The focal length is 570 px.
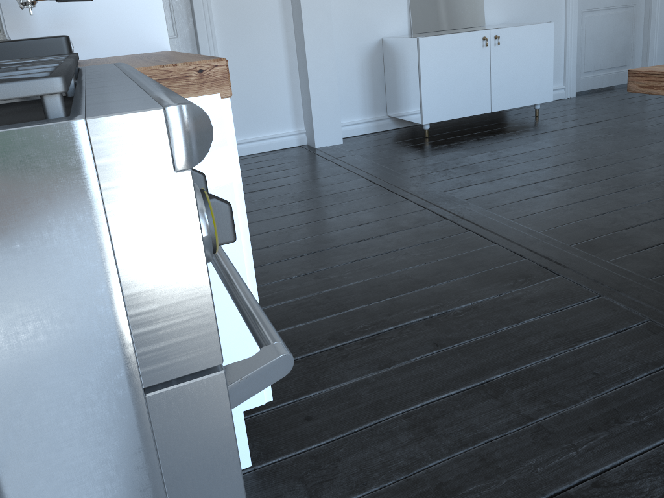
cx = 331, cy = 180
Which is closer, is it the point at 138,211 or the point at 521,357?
the point at 138,211

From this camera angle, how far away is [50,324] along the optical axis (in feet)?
1.12

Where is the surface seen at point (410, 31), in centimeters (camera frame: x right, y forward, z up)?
(62, 455, 119)

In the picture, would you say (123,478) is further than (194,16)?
No

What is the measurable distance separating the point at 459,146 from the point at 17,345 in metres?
3.73

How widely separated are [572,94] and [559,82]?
7.3 inches

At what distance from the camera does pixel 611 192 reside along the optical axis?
2.74 metres

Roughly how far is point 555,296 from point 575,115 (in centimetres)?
308

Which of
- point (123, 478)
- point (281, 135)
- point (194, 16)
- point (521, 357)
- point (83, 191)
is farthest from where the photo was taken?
point (281, 135)

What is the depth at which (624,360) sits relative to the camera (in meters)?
1.49

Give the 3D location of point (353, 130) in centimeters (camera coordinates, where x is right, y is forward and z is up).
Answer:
(17, 453, 40)

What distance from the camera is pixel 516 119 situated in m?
4.59

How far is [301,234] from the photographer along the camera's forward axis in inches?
102

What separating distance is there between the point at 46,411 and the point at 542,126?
4323mm

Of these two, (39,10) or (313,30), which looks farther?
(313,30)

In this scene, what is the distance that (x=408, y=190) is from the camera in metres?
3.04

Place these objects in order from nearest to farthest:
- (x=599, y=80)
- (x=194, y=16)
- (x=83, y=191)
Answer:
1. (x=83, y=191)
2. (x=194, y=16)
3. (x=599, y=80)

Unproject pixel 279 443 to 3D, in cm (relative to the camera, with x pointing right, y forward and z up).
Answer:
(-12, 132, -61)

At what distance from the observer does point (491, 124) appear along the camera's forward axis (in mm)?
4484

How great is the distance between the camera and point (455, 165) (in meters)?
3.45

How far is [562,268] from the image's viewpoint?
202 cm

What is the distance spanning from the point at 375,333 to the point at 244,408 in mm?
601

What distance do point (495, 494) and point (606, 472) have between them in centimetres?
24
